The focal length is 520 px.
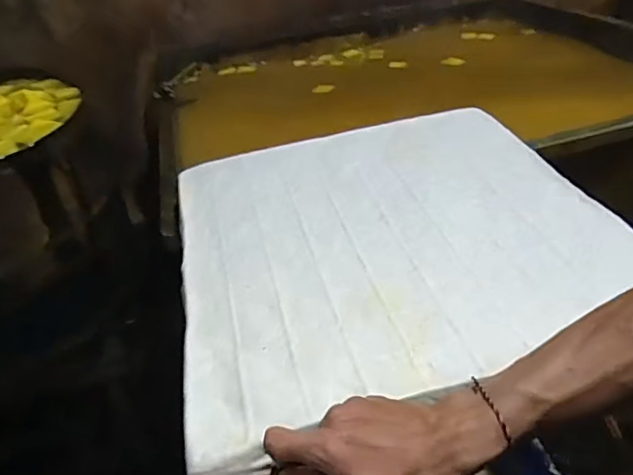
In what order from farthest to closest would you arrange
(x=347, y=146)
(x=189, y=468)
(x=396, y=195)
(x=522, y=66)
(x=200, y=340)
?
1. (x=522, y=66)
2. (x=347, y=146)
3. (x=396, y=195)
4. (x=200, y=340)
5. (x=189, y=468)

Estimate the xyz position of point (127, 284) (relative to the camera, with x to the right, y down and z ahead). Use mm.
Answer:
(-396, 97, 1111)

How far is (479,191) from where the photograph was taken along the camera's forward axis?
26.19 inches

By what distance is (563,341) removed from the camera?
348mm

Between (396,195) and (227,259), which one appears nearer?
(227,259)

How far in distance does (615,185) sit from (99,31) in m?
1.477

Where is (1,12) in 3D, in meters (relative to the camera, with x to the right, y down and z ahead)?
(-0.918, -0.657, 1.518)

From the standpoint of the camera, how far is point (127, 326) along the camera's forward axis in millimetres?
1097

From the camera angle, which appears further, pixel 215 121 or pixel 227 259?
pixel 215 121

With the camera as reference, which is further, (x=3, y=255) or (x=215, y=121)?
(x=215, y=121)

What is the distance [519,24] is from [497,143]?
1.179 m

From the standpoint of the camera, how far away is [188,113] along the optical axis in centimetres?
146.0

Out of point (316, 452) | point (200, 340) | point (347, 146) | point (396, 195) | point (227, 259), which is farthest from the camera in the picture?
point (347, 146)

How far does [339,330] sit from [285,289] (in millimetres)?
84

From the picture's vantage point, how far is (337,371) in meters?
0.470

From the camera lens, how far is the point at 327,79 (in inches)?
59.52

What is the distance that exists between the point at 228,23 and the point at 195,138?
55.2 centimetres

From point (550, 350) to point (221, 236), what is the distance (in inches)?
16.27

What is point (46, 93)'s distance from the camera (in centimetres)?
106.4

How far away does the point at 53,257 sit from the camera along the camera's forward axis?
3.168 ft

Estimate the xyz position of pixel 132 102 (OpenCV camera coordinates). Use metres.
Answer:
(-0.591, -0.436, 1.679)

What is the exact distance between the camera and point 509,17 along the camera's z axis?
68.16 inches

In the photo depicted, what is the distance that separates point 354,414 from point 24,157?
2.479ft
